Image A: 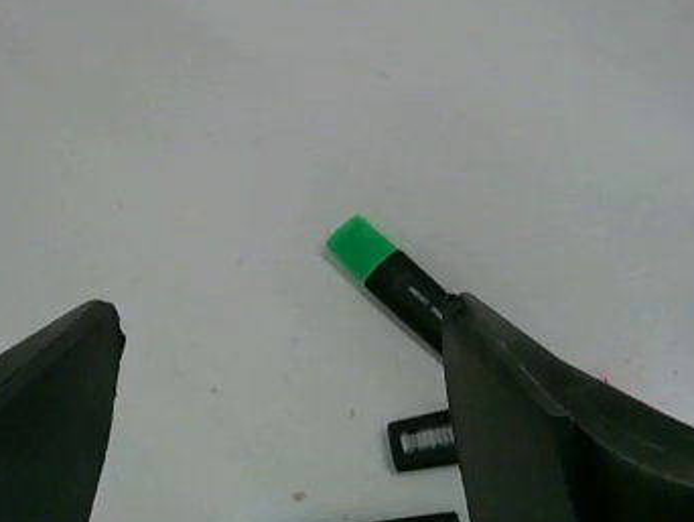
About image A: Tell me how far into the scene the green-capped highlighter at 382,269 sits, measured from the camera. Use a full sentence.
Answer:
The distance between the camera and the green-capped highlighter at 382,269 comes out to 0.414 m.
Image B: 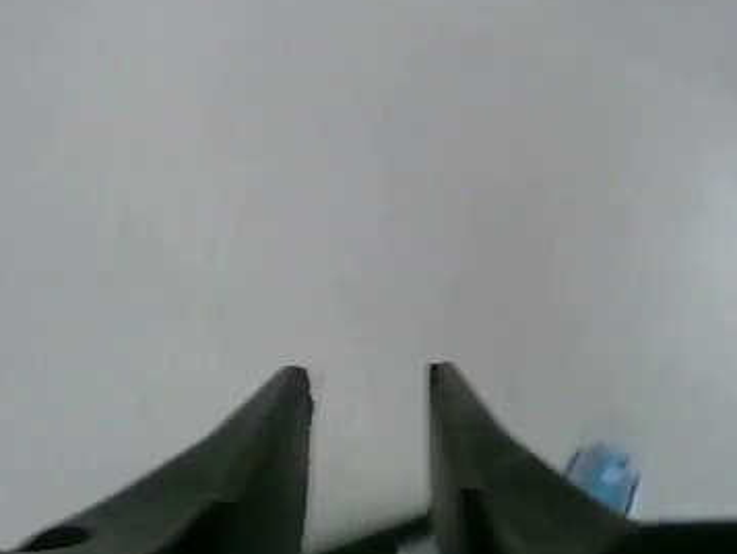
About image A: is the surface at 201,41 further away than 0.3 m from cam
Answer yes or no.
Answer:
Yes.
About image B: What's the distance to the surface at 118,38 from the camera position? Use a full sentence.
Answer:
The range from the camera to the surface at 118,38 is 0.338 m.
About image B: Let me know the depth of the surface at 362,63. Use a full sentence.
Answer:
Looking through the camera, the surface at 362,63 is about 0.299 m away.
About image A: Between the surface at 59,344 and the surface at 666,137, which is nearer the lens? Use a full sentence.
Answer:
Of the surface at 666,137 and the surface at 59,344, nearest the camera position is the surface at 59,344.
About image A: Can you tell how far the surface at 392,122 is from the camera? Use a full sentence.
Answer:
The z-distance from the camera to the surface at 392,122 is 0.471 m.
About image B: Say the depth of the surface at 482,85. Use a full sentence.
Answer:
As far as I can tell, the surface at 482,85 is 0.283 m from the camera.
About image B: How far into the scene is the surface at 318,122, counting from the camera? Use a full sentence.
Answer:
Measured from the camera, the surface at 318,122 is 0.301 m away.
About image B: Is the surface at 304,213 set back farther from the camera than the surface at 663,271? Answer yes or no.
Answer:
Yes.
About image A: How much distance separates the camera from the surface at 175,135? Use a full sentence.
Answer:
The distance from the camera to the surface at 175,135 is 0.493 m.
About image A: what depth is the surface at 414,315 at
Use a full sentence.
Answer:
The surface at 414,315 has a depth from the camera of 0.404 m.
